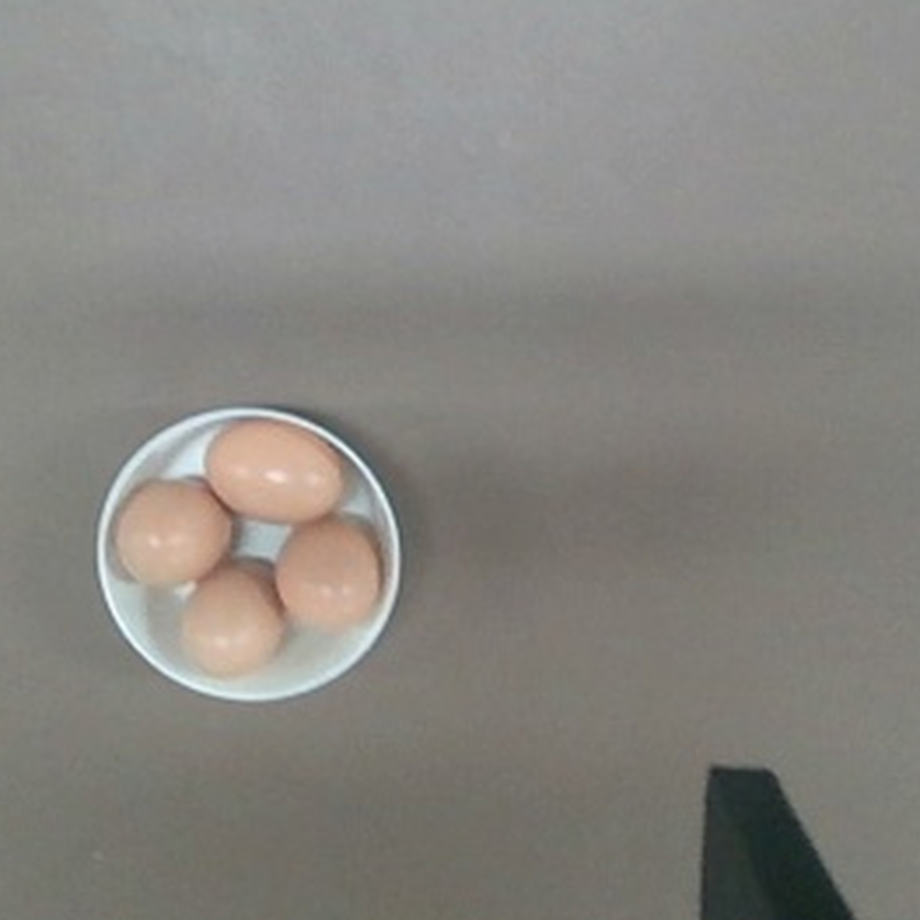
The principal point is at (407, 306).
Where in 3D space is the smooth tan-brown egg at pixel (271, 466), relative to the camera? Use the camera axes x right, y down, z forward and give the answer in millimetres. -> (-54, 63, 534)
